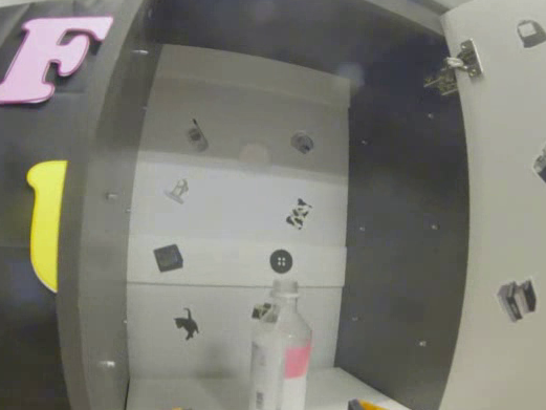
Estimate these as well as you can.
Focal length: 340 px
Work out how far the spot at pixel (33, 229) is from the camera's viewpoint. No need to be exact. Around 55 cm.
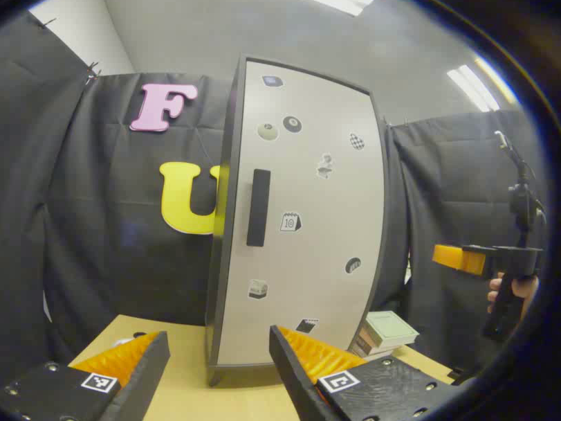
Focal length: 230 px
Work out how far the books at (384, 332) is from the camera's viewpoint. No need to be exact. Around 62 cm.
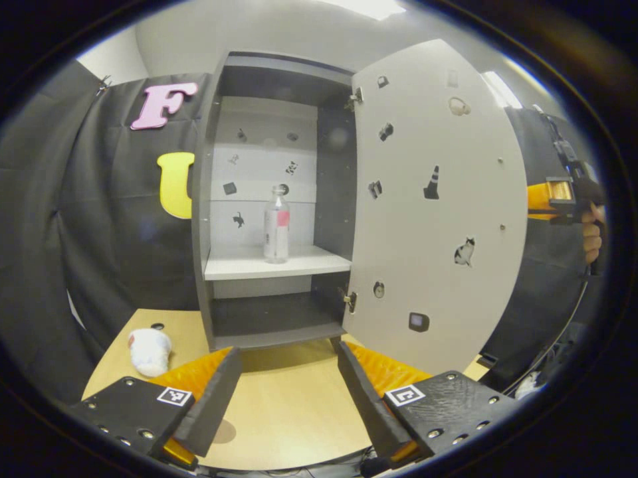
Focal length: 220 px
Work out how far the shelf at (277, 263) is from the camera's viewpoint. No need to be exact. Around 51 cm.
